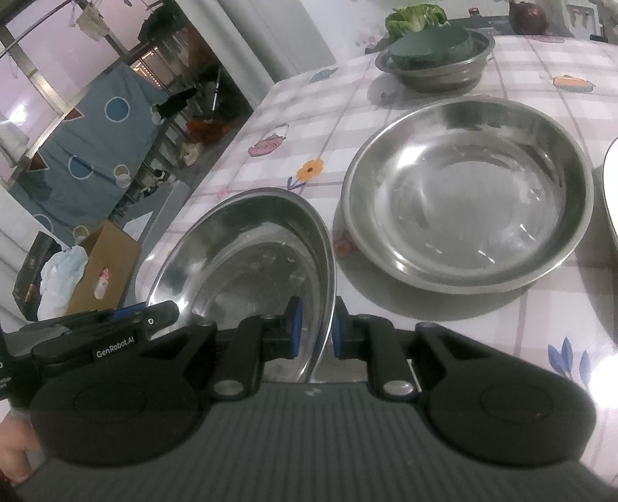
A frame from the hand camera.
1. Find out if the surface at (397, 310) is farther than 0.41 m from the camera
nope
